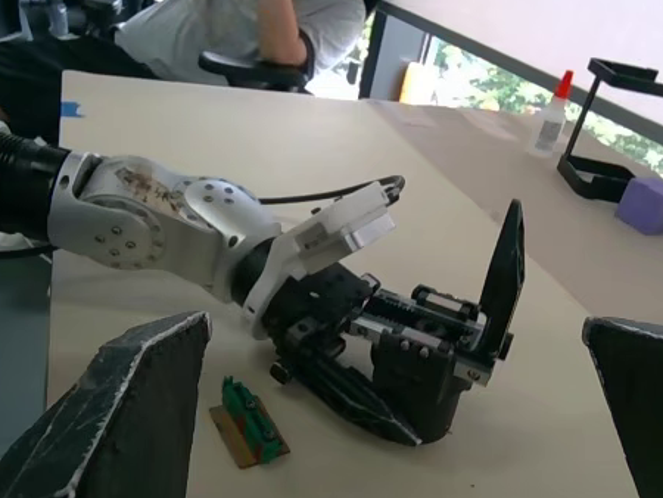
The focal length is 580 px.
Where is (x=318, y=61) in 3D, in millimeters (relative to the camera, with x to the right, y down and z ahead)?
(-28, -474, 1482)

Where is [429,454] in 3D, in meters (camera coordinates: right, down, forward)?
(0.051, 0.106, 0.292)

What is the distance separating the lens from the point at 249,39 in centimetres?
143.5

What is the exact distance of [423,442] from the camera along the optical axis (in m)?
0.298

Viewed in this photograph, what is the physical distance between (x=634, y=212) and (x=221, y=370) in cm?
53.3

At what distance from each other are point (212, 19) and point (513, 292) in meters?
1.380

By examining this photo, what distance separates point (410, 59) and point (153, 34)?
2.540ft

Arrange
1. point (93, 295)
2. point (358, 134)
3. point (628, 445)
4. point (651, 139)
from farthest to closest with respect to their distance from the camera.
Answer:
1. point (651, 139)
2. point (358, 134)
3. point (93, 295)
4. point (628, 445)

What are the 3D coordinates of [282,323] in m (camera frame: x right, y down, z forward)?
(-0.026, 0.040, 0.314)

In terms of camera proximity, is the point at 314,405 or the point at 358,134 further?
the point at 358,134

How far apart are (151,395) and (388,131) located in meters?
0.705

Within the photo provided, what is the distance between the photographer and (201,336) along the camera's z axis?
0.103 meters

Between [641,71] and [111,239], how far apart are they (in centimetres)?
70.0

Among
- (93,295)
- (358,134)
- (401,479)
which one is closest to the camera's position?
(401,479)

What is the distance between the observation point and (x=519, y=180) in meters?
0.694

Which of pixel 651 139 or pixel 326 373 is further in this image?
pixel 651 139

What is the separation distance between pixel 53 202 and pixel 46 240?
0.086ft

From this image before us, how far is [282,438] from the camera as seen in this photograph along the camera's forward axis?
0.929 feet

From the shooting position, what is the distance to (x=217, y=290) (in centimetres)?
33.7

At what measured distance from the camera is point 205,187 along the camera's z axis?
0.332 m

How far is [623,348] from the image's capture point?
88mm

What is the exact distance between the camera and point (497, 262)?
0.268 meters
